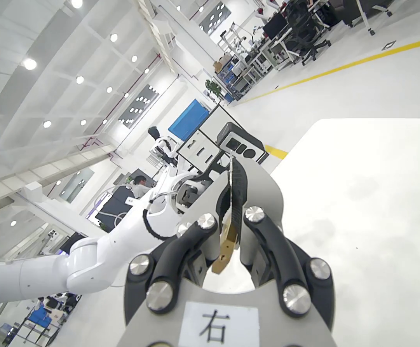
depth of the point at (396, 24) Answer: approx. 1858 mm
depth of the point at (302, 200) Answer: approx. 406 mm
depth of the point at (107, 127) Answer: approx. 6500 mm
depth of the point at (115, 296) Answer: approx. 3365 mm
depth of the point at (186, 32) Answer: approx. 4903 mm
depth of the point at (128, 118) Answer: approx. 6556 mm
